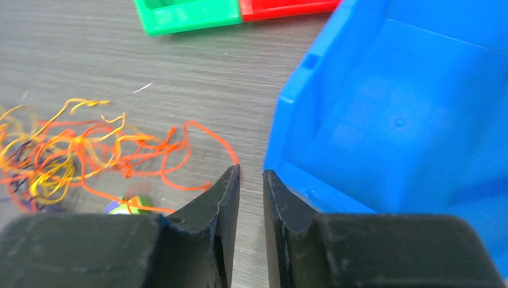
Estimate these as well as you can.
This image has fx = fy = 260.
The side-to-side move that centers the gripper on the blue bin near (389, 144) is 12.8 centimetres to the right.
